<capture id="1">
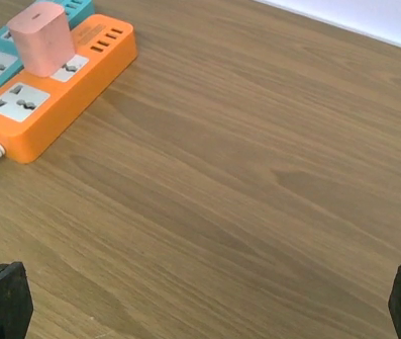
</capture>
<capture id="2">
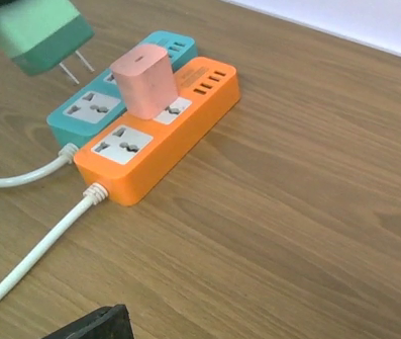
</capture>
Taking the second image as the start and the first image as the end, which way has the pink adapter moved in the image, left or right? Left
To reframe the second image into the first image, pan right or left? Right
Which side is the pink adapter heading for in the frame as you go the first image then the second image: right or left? Right
